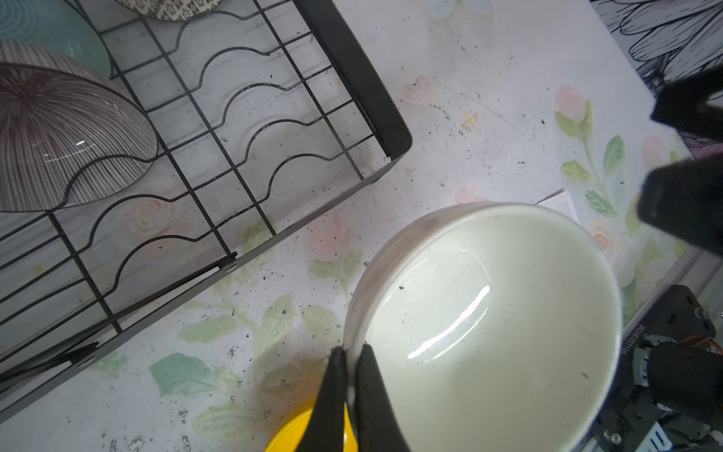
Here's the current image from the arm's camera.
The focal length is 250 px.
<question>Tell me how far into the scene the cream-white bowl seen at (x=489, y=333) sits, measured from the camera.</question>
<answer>Maybe 13.6 centimeters.</answer>
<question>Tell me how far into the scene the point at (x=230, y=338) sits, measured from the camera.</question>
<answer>Maybe 21.9 centimeters.</answer>
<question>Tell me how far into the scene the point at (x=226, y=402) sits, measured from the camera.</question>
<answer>Maybe 21.4 centimeters.</answer>
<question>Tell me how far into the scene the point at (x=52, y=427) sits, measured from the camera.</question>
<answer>Maybe 19.2 centimeters.</answer>
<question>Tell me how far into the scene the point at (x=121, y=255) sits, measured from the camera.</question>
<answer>Maybe 20.9 centimeters.</answer>
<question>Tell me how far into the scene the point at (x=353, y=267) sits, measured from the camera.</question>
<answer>Maybe 24.4 centimeters.</answer>
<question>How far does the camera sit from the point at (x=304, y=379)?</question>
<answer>Roughly 22.6 centimeters from the viewpoint.</answer>
